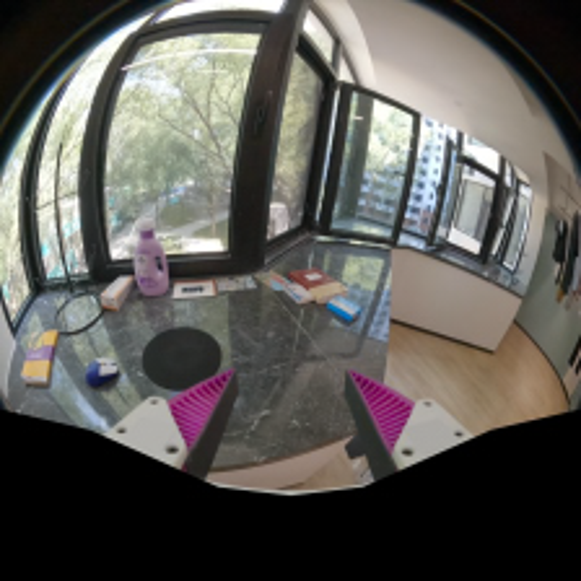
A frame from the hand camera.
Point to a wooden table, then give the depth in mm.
No wooden table in view, so I can't say.

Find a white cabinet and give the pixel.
(457, 299)

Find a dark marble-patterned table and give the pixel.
(273, 351)

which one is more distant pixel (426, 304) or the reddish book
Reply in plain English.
Of pixel (426, 304) and the reddish book, the one with the larger depth is pixel (426, 304).

